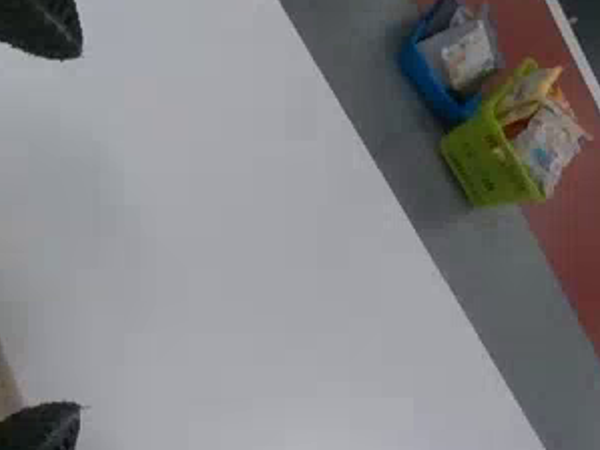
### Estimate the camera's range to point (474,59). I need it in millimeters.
Point (474,59) sits about 1903 millimeters away.

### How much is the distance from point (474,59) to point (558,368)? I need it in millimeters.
It comes to 824 millimeters.

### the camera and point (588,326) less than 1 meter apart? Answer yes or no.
No

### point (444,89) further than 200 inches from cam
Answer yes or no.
No

